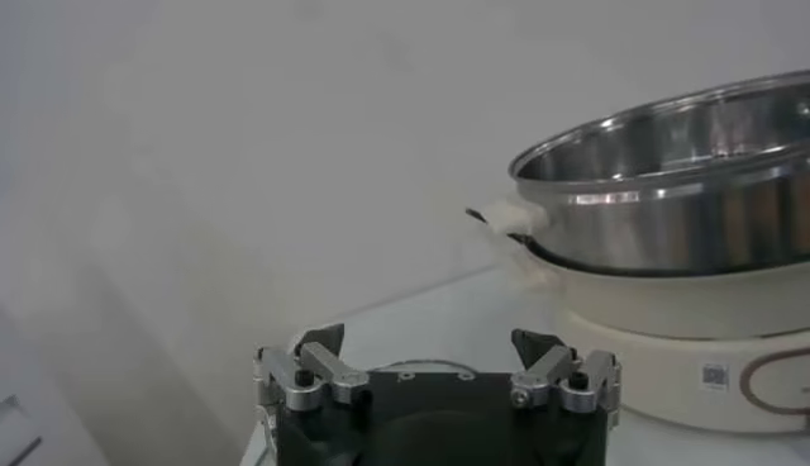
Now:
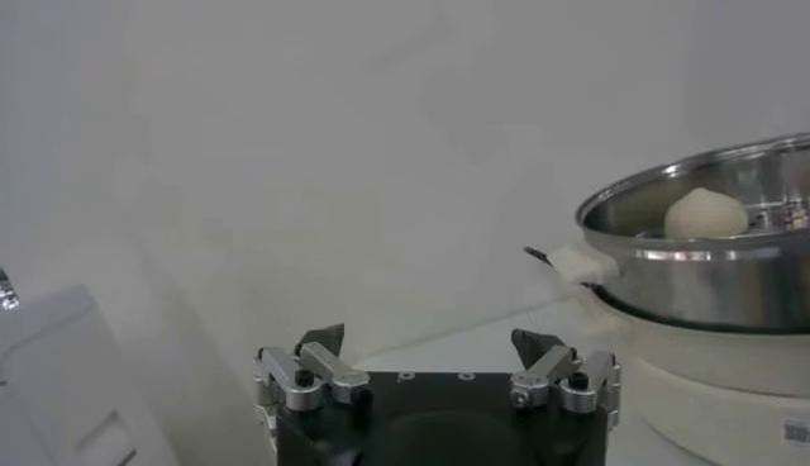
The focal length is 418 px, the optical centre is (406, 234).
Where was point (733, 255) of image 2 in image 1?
[661, 193]
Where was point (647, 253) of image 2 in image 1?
[578, 199]
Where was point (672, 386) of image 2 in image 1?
[602, 338]
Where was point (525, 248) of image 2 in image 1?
[467, 211]
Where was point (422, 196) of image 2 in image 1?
[358, 157]
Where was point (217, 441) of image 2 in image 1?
[146, 423]
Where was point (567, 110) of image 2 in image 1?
[508, 66]
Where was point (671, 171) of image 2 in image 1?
[607, 125]
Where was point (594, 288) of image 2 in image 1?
[527, 242]
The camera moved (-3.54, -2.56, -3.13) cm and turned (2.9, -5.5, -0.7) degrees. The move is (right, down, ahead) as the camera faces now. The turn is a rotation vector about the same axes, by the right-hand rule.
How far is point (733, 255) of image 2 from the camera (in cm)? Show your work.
In image 1: (661, 193)
Lens distortion: small
With the camera's turn undone = (661, 193) rotated by (-2.9, 5.5, 0.7) degrees = (719, 216)
Disparity in y = 216 − 255 = -39 px
Pixels from centre = 216 − 234 = -18 px
Depth = (focal length × move down − pixels from centre × move ahead) ÷ disparity = (418 × (-2.56) − (-18) × (-3.13)) ÷ (-39) = (-1070.08 − 56.34) ÷ (-39) = -1126.42 ÷ (-39) = 28.9 cm
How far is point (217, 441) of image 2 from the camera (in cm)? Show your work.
In image 1: (146, 423)
Lens distortion: small
With the camera's turn undone = (146, 423) rotated by (-2.9, 5.5, 0.7) degrees = (191, 435)
Disparity in x = 191 − 217 = -26 px
Pixels from centre = 191 − 406 = -215 px
Depth = (focal length × move right − pixels from centre × move ahead) ÷ disparity = (418 × (-3.54) − (-215) × (-3.13)) ÷ (-26) = (-1479.72 − 672.95) ÷ (-26) = -2152.67 ÷ (-26) = 82.8 cm
